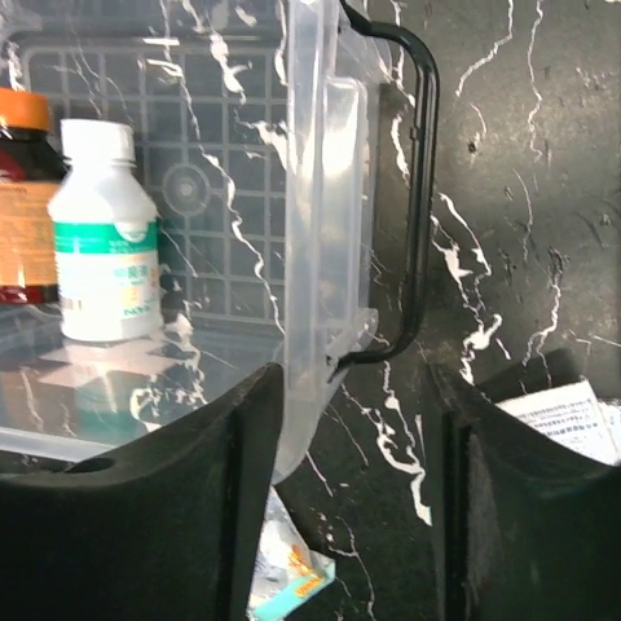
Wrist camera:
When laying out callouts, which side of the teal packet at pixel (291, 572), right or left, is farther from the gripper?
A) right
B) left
B
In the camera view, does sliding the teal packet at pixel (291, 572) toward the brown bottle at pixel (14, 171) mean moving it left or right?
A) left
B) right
A
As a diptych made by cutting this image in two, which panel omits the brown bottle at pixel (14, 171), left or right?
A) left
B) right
B
